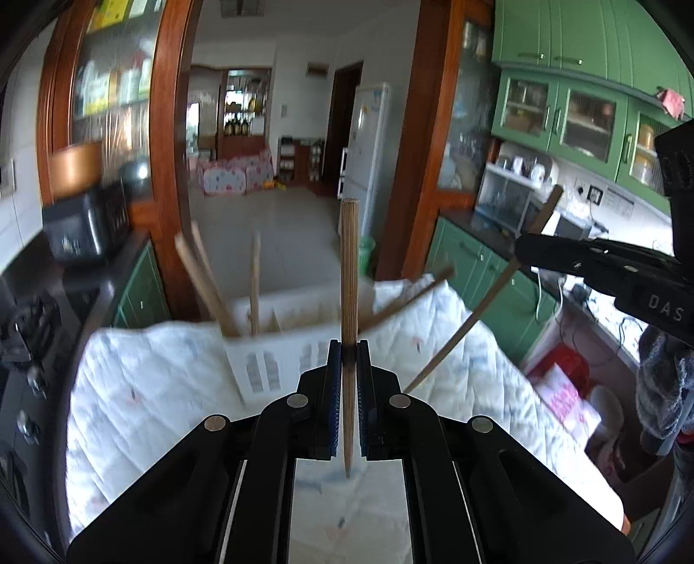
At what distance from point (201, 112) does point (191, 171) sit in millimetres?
1106

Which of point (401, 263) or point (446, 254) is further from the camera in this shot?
point (401, 263)

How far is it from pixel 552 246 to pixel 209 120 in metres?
5.136

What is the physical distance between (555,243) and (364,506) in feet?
1.042

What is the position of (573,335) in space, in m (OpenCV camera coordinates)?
(0.847, 0.206, 0.734)

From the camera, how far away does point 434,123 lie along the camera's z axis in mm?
1052

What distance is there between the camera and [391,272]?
1.604 m

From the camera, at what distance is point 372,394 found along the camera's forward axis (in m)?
0.083

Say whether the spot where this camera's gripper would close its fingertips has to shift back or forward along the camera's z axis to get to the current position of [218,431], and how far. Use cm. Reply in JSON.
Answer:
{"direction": "back", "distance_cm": 6.9}

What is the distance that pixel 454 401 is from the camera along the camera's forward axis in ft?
1.199

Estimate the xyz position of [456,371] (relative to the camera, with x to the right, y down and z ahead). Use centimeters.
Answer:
(18.5, 15.7, 41.7)

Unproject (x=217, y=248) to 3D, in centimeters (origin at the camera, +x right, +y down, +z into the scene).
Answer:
(-119.8, -29.4, 221.8)

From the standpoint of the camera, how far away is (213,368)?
0.362 meters

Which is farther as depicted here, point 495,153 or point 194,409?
point 495,153

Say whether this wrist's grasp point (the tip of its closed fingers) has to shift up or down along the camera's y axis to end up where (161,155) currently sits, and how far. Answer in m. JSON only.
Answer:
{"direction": "up", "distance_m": 0.471}

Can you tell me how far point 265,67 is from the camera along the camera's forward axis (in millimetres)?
3226

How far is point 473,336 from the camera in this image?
0.485m

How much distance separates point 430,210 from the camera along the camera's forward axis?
52.16 inches

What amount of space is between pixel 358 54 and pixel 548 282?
360.4cm

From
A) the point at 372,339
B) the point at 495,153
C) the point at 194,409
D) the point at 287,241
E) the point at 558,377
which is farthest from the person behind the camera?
the point at 287,241

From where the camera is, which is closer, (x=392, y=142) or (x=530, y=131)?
(x=530, y=131)

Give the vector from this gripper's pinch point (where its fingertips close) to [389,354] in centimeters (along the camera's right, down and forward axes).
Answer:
(6.8, 9.1, 30.9)

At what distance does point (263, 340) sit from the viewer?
0.254 meters

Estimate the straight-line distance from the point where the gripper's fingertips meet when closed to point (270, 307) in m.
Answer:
0.202

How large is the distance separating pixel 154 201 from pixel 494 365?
44.71 inches

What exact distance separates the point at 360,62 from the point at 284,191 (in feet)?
7.268

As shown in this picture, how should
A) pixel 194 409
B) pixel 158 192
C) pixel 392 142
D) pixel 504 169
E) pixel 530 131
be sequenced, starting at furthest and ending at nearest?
pixel 392 142
pixel 504 169
pixel 530 131
pixel 158 192
pixel 194 409
